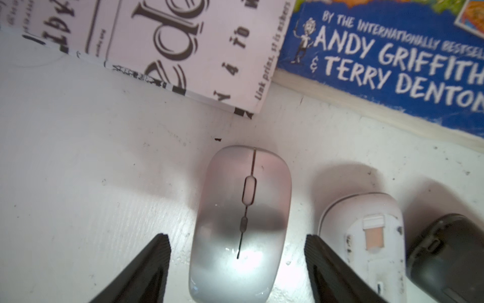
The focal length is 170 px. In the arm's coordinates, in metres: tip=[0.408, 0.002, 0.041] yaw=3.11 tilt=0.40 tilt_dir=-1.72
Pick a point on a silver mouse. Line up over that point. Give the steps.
Silver mouse: pixel (239, 235)
Spot straight below the gripper: (242, 234)
Gap right in the picture ≈ -0.002 m
Gap up in the picture ≈ -0.001 m
Picture right, in the arm's axes = (cos(yaw), sin(yaw)) = (cos(3.11), sin(3.11)) = (-1.000, 0.032)
Picture up, in the arm's axes = (-sin(yaw), cos(yaw)) = (-0.032, -1.000)
Move = gap right × picture right + gap up × picture up = -0.002 × (-1.000, 0.032) + (-0.001) × (-0.032, -1.000) = (0.002, 0.001) m
New position = tip + move = (0.408, 0.002) + (0.002, 0.001) = (0.410, 0.003) m
Length of the move = √(0.002² + 0.001²) = 0.002 m
Lined up already (within 0.02 m)? 0.002 < 0.02, so yes
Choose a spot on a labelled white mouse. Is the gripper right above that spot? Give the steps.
Labelled white mouse: pixel (362, 221)
Spot straight below the gripper: (242, 234)
Gap right in the picture ≈ 0.075 m
Gap up in the picture ≈ 0.006 m
Picture right, in the arm's axes = (cos(yaw), sin(yaw)) = (cos(3.11), sin(3.11)) = (-1.000, 0.032)
Picture up, in the arm's axes = (-sin(yaw), cos(yaw)) = (-0.032, -1.000)
Move = gap right × picture right + gap up × picture up = 0.075 × (-1.000, 0.032) + 0.006 × (-0.032, -1.000) = (-0.075, -0.004) m
New position = tip + move = (0.408, 0.002) + (-0.075, -0.004) = (0.333, -0.002) m
Length of the move = √((-0.075)² + (-0.004)²) = 0.075 m
Lined up (within 0.02 m)? 0.075 ≥ 0.02, so no
